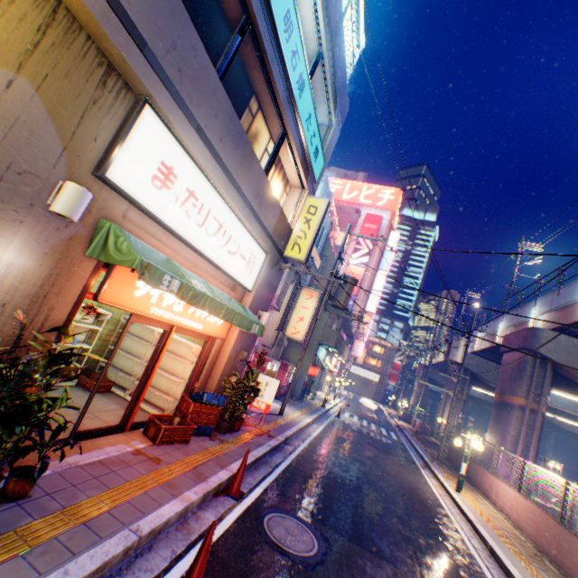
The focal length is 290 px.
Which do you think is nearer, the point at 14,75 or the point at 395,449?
the point at 14,75

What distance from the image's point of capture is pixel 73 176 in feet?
12.3

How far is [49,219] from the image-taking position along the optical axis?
3.63 meters

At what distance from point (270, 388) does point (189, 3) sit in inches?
402

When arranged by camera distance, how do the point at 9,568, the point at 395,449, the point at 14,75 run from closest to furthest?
the point at 9,568, the point at 14,75, the point at 395,449

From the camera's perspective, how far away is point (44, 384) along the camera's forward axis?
12.0ft

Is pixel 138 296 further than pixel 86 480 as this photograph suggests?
Yes

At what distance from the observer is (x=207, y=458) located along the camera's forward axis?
6.31m

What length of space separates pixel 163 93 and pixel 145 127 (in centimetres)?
56

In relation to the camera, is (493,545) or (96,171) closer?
(96,171)

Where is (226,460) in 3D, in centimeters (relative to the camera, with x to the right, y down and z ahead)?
(-143, 390, 659)

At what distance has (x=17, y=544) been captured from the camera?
2.92 m

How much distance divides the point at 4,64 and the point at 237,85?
4.67 meters

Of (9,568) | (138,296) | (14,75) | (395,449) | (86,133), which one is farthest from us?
(395,449)

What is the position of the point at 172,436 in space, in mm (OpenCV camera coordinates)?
(-2547, 3215, 6293)

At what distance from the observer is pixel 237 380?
8.94 meters

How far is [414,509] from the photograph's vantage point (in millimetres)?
8711

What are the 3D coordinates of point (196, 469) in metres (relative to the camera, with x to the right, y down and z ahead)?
(-1.83, 3.55, 5.70)

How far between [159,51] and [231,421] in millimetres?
8487

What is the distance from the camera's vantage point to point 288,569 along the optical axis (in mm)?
4332

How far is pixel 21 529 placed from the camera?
3.09m

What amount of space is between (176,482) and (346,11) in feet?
45.2

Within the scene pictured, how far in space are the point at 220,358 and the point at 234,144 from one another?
5.72m
